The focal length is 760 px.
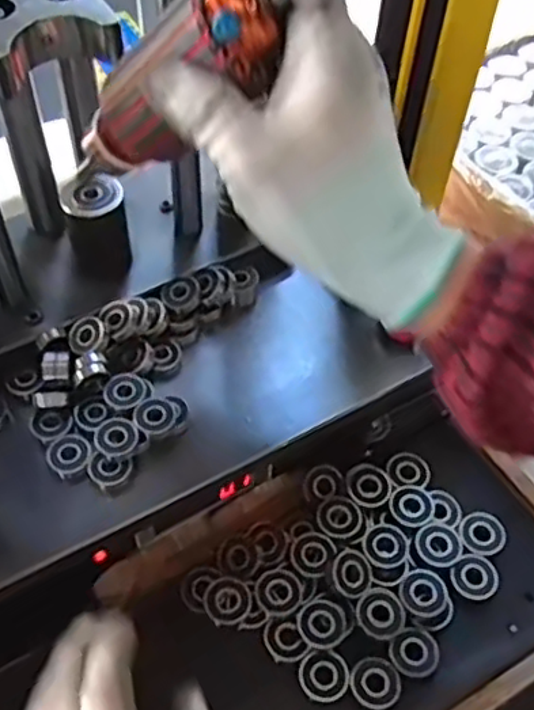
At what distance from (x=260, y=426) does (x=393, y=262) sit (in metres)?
0.25

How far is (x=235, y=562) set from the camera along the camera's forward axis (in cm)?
50.4

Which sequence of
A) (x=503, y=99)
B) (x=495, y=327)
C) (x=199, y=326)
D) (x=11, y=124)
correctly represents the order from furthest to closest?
(x=503, y=99)
(x=199, y=326)
(x=11, y=124)
(x=495, y=327)

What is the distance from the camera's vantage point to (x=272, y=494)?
0.53m

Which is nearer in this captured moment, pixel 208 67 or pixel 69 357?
pixel 208 67

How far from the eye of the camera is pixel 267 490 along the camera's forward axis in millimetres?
530

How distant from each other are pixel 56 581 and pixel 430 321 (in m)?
0.29

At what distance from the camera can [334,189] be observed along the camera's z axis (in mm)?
302

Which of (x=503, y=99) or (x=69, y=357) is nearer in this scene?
(x=69, y=357)

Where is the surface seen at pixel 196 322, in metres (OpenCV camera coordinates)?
(-0.047, -0.021, 0.504)

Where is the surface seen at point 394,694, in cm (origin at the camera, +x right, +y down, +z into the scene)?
(7.9, 21.1, 46.6)

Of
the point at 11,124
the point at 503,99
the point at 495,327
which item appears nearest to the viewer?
the point at 495,327

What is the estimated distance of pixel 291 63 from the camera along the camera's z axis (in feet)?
1.02

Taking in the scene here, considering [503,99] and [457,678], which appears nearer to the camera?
[457,678]

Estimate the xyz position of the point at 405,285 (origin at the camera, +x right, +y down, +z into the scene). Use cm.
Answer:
(5.6, -2.8, 31.5)

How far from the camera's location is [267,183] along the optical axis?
0.30 metres

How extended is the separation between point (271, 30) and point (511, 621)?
1.299ft

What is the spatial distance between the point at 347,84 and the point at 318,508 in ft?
1.02

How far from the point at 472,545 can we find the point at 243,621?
165 mm

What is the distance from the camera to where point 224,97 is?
312mm

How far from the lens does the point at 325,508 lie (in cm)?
52.8

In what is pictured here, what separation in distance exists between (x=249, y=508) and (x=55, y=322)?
182 millimetres

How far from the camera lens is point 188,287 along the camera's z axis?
494mm
